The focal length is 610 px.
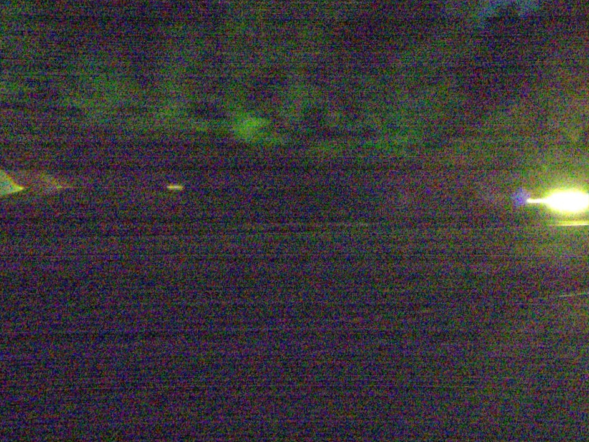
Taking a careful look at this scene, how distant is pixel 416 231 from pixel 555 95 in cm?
3278

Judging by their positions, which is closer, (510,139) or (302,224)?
(302,224)

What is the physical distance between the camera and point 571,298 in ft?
28.1

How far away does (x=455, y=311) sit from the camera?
760cm

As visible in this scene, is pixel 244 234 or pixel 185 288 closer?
pixel 185 288

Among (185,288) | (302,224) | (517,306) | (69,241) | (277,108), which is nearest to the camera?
(69,241)

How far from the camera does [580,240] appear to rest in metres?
11.1

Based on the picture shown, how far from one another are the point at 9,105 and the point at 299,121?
13106 millimetres

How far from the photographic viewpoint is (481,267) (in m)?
10.1

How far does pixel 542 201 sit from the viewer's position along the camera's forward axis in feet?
35.4

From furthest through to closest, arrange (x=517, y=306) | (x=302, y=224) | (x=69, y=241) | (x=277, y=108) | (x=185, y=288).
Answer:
(x=277, y=108) → (x=302, y=224) → (x=517, y=306) → (x=185, y=288) → (x=69, y=241)

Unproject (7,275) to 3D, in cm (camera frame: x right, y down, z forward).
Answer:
(-297, 54, 653)

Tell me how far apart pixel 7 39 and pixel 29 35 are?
3.74ft

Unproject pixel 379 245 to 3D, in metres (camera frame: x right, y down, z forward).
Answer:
(1.24, 0.33, 8.85)

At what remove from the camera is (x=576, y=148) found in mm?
39249

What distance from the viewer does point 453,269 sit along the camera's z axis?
9727mm

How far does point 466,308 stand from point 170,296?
3684 mm

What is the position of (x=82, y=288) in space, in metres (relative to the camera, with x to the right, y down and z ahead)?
(-2.29, 0.70, 6.77)

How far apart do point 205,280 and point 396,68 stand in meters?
29.1

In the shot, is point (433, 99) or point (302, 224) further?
point (433, 99)

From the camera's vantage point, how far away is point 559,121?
39.3 meters

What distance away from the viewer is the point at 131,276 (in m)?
7.14

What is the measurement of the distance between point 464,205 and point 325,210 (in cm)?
243
